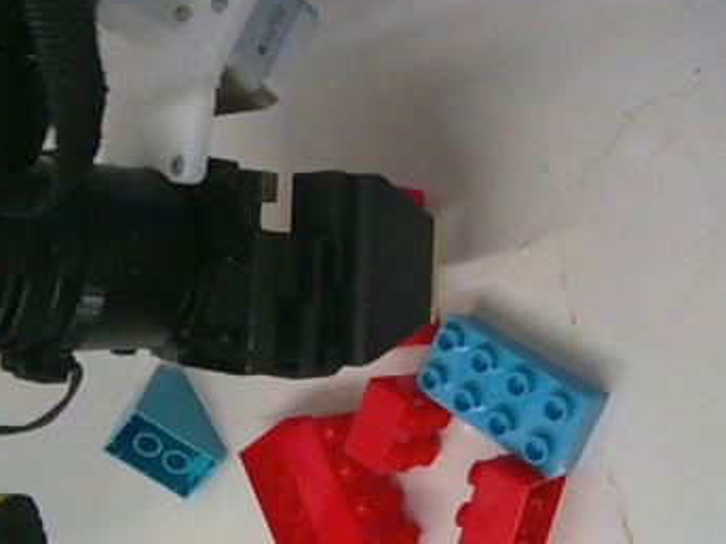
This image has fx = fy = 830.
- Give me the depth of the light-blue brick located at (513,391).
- Roughly 0.289 meters.
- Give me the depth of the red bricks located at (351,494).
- Roughly 0.323 meters.
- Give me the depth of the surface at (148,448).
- Roughly 0.401 meters.
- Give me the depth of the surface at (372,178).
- Roughly 0.255 meters.
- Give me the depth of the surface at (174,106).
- Roughly 0.253 meters.
